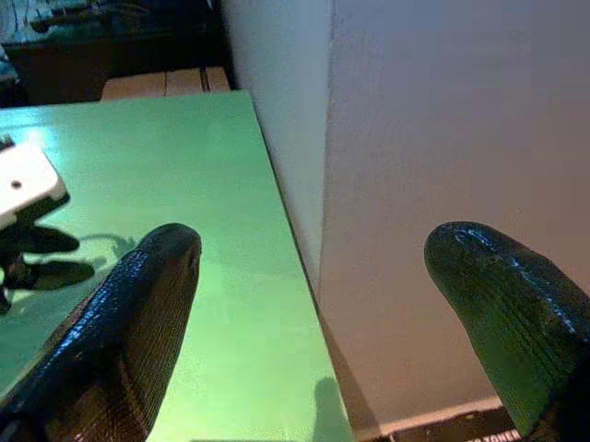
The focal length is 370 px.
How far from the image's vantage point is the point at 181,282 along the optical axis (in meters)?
0.084

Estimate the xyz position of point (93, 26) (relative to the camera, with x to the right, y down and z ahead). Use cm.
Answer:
(-53.3, -51.6, 99.4)

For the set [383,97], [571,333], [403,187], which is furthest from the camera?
[403,187]

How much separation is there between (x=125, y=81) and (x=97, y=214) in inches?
26.59

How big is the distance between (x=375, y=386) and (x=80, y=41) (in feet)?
3.330

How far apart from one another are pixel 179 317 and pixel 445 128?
22.0 centimetres

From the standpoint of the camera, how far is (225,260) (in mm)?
354

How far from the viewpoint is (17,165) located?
230 millimetres

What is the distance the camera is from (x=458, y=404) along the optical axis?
68.9 centimetres

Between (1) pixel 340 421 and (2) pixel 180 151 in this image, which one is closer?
(1) pixel 340 421

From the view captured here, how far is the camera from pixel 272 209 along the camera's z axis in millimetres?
407

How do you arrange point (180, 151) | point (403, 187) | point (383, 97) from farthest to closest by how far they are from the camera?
point (180, 151) → point (403, 187) → point (383, 97)

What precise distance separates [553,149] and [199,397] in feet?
1.035

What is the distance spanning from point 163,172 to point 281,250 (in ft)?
0.659

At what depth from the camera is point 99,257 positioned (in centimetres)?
35.8

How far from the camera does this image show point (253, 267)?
34.7cm

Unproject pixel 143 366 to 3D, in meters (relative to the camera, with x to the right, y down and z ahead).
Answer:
(-0.026, 0.026, 0.065)

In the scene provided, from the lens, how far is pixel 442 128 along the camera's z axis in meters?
0.244

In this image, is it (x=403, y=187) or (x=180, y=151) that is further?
(x=180, y=151)

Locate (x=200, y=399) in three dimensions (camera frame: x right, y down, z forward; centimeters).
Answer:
(-6.4, 12.6, 25.9)

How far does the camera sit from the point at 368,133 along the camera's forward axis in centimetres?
23.5

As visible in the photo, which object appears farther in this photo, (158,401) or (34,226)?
(34,226)

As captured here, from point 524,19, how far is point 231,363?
0.289 m
